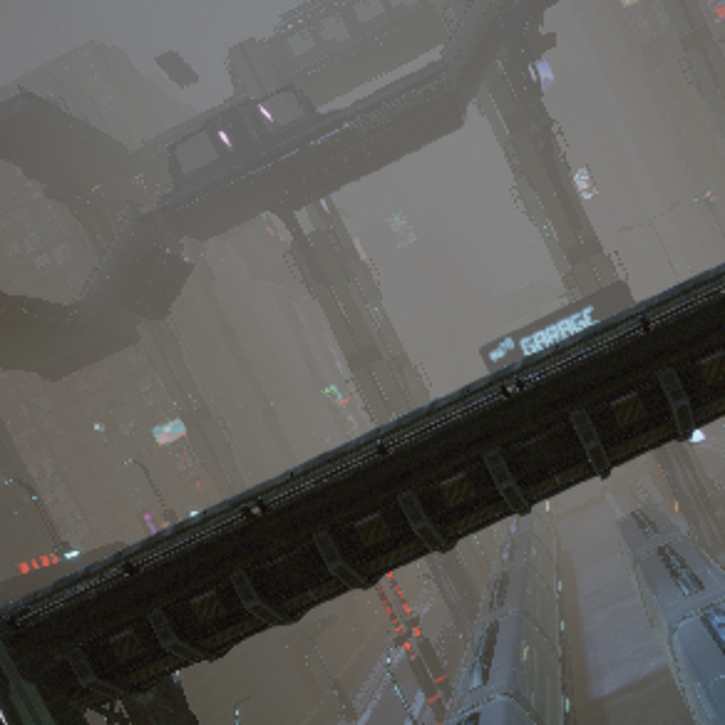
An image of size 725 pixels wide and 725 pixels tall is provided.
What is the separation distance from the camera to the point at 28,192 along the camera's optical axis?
296ft

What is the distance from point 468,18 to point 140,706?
4133cm

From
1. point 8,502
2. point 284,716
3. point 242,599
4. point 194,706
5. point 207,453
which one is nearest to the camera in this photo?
point 242,599

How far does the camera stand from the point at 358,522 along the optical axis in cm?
1139

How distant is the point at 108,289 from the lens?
50449 mm

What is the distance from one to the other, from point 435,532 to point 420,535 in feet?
0.71

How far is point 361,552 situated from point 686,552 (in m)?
18.8

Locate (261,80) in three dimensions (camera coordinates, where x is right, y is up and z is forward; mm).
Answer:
(-6665, 20716, 65933)

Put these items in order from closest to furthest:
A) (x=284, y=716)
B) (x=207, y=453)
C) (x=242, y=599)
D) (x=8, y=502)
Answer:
(x=242, y=599) → (x=284, y=716) → (x=8, y=502) → (x=207, y=453)

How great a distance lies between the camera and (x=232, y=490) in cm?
6527

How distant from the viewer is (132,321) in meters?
54.2

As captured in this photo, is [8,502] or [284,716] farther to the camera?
[8,502]

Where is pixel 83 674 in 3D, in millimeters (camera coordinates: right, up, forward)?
(-3898, -4567, 12100)

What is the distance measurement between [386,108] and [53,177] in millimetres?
30163

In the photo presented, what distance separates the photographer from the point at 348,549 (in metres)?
11.4

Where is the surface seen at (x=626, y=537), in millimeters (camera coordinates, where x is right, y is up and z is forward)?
(12162, -8087, 34319)

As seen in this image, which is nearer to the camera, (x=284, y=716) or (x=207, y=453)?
(x=284, y=716)

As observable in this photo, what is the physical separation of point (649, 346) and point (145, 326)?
6048 cm

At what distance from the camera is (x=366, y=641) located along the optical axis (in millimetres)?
61617

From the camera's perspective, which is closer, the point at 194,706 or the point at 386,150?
the point at 194,706

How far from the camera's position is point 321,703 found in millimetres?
49518

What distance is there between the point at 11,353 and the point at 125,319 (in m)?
6.65

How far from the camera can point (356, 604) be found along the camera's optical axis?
61950 mm
